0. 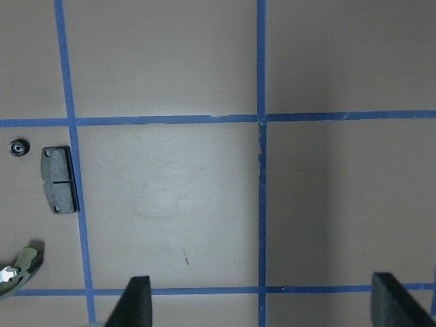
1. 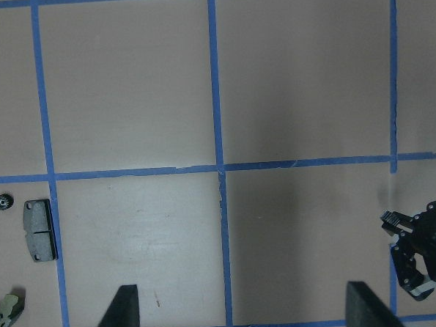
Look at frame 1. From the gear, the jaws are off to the right as seen in the photo.
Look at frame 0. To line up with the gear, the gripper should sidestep left.
